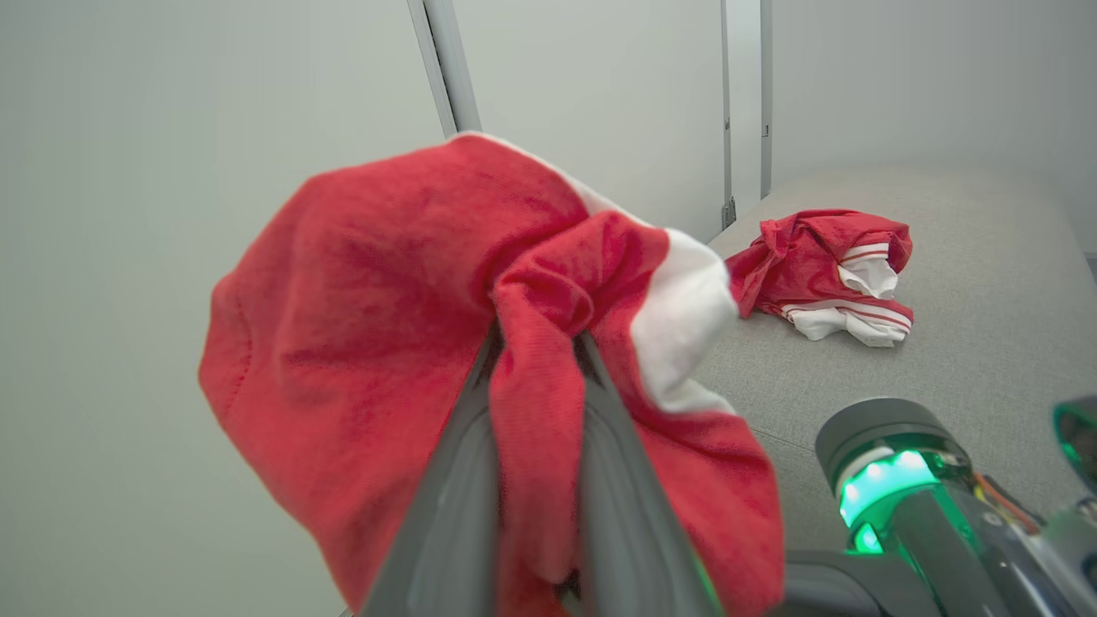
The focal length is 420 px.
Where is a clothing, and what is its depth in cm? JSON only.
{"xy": [817, 271], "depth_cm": 48.3}
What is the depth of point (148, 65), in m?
0.381
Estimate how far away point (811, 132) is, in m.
1.134
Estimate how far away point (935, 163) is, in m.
0.961
